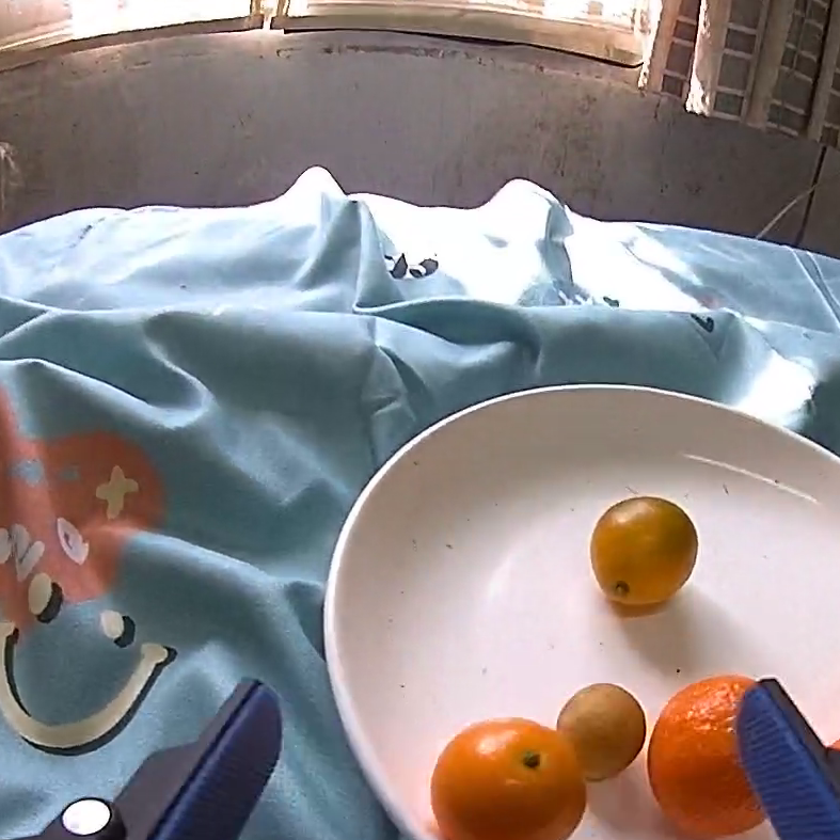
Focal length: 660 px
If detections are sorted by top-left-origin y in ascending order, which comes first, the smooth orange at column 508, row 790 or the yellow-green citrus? The yellow-green citrus.
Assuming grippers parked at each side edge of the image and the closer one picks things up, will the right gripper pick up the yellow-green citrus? Yes.
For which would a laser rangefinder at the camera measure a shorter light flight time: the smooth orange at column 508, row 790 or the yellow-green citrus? The smooth orange.
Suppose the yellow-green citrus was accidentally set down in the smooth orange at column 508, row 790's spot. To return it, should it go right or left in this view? Right.
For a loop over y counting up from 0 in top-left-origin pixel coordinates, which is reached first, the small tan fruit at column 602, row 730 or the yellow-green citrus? The yellow-green citrus.
